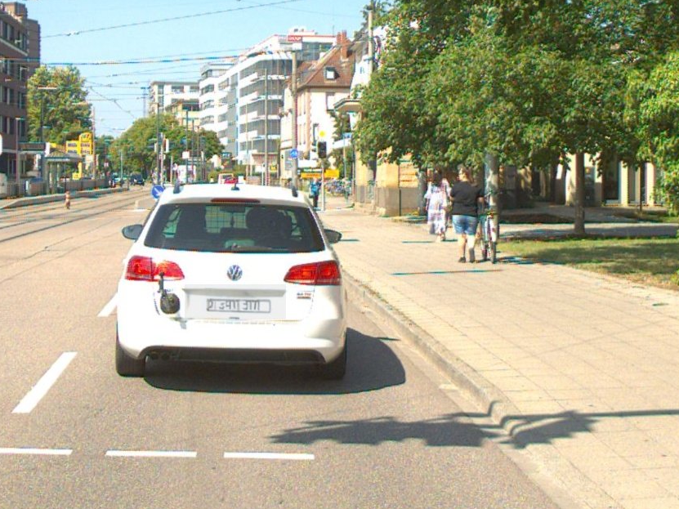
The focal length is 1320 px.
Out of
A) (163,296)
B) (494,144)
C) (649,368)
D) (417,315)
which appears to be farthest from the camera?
(494,144)

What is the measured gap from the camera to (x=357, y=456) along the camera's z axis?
727 centimetres

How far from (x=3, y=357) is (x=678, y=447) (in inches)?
231

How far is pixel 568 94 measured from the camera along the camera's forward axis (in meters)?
29.3

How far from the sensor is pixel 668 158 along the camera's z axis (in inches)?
530

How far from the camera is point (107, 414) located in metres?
8.32

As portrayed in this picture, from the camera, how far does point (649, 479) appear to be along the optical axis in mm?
6757

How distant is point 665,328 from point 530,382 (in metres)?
3.03

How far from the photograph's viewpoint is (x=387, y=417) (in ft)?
28.4

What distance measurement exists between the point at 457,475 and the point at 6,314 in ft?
28.2

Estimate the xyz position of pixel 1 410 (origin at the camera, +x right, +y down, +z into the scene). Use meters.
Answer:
(-2.16, 0.95, 8.39)

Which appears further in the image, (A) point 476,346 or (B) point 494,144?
(B) point 494,144

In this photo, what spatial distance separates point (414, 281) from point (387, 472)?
10995 millimetres

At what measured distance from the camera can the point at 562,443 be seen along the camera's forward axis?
777 cm

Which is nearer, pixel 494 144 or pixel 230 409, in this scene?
pixel 230 409

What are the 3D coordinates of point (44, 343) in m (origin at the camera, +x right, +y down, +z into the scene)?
(-2.66, 0.77, 11.84)

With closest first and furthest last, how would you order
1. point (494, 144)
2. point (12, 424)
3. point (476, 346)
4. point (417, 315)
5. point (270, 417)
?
1. point (12, 424)
2. point (270, 417)
3. point (476, 346)
4. point (417, 315)
5. point (494, 144)

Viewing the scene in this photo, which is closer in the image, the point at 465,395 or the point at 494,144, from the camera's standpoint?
the point at 465,395

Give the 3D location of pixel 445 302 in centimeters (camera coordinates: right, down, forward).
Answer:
(119, 51, 1497)

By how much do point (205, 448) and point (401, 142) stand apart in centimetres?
3685

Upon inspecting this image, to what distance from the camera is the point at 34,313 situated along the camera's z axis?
1457cm

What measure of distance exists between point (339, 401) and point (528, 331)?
11.8 ft

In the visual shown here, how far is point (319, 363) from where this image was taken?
360 inches
